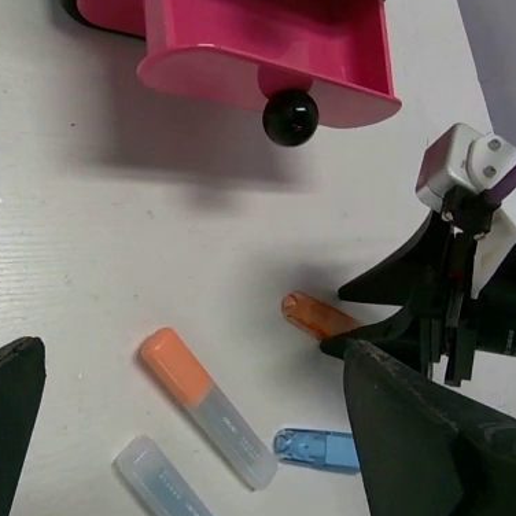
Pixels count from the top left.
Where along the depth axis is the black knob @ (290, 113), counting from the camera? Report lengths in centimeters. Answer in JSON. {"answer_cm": 28.4}
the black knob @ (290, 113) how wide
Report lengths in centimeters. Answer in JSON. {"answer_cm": 2.9}
